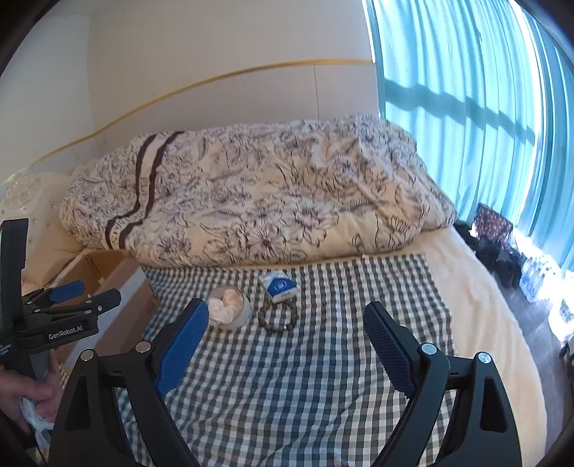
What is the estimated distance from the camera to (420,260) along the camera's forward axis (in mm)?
409

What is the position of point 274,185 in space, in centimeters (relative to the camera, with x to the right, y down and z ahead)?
(-3.5, -15.8, 61.1)

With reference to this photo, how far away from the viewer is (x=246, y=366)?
0.305 m

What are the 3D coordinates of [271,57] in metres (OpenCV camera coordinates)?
(-0.082, -0.967, 0.866)

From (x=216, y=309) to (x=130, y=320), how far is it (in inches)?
7.23

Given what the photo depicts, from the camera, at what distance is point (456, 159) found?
1058 millimetres

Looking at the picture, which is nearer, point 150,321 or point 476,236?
point 150,321

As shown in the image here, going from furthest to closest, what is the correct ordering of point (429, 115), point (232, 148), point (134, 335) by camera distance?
point (429, 115) → point (232, 148) → point (134, 335)

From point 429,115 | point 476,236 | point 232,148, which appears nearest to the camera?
point 232,148

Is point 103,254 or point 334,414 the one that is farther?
point 103,254

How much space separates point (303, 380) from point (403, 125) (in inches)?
53.28

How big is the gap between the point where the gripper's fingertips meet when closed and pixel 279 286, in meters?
0.290

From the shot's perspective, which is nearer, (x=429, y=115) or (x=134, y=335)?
(x=134, y=335)

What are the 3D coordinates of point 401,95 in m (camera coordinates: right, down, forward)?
(0.657, -0.835, 0.943)

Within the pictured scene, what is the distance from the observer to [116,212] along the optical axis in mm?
672

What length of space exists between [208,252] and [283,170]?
314 mm

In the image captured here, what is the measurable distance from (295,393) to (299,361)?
54 millimetres

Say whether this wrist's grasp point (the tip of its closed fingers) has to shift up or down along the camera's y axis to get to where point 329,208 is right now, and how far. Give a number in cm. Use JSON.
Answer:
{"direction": "up", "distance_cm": 10.9}

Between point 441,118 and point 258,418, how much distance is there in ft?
5.128

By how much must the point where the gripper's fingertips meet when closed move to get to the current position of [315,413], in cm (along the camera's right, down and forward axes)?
(3.8, 19.2, 9.8)

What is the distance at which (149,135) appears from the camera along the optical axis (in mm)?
786

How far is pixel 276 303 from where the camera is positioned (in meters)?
0.416

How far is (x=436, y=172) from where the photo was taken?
115.5 centimetres

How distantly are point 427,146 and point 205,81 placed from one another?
138.1 cm

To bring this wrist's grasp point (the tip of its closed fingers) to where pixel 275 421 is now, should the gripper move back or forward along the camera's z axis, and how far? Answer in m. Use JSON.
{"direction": "forward", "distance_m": 0.094}

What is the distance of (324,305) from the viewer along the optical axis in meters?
0.387

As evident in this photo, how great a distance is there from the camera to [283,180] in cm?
61.0
